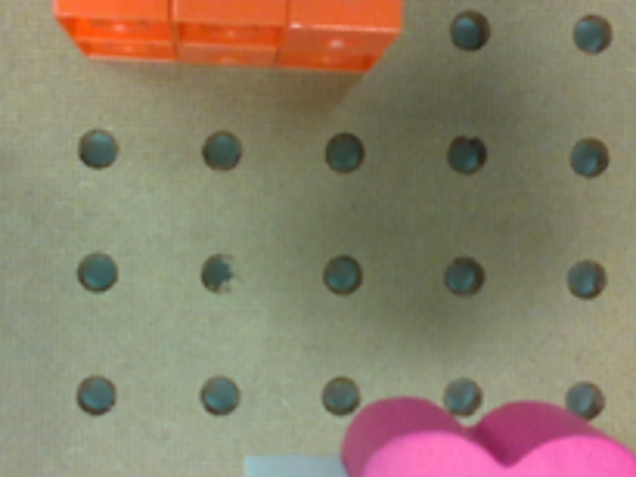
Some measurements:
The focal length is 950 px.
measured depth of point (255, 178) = 19.5 cm
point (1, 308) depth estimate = 19.1 cm
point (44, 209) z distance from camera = 19.1 cm
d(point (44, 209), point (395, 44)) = 7.9 cm
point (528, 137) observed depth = 20.1 cm
